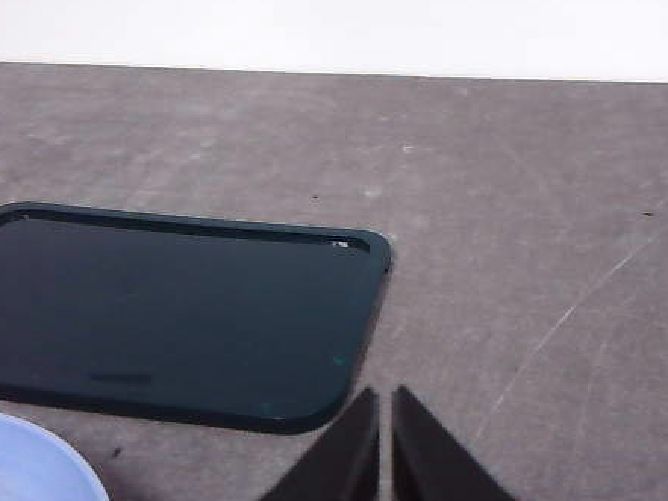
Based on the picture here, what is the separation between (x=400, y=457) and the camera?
0.097 m

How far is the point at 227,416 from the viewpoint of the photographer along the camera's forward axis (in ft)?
0.979

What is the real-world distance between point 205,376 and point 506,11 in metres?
0.516

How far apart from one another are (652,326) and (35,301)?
324 millimetres

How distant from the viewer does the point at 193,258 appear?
1.340 feet

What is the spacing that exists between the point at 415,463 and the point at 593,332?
0.278m

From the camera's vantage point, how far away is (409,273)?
15.66 inches

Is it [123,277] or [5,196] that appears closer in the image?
[123,277]

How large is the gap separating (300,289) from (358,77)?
0.405 meters

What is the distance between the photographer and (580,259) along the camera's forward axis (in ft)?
1.314

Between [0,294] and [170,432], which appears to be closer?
[170,432]

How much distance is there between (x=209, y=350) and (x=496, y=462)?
0.475 ft

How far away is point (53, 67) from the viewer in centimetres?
79.3

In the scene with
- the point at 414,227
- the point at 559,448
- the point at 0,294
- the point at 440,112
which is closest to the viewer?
the point at 559,448

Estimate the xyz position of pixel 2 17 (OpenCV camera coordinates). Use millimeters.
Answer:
(-370, -261, 796)

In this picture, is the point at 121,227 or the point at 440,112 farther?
the point at 440,112

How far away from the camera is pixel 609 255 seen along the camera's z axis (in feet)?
1.325

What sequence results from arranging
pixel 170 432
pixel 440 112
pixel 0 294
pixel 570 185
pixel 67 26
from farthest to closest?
1. pixel 67 26
2. pixel 440 112
3. pixel 570 185
4. pixel 0 294
5. pixel 170 432

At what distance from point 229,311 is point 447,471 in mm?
281

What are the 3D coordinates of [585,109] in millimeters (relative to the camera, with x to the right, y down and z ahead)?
(232, -130, 618)

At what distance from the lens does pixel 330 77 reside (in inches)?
28.62

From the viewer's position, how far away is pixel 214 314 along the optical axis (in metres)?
0.362

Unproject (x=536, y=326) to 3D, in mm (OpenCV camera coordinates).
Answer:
(105, 39, 350)
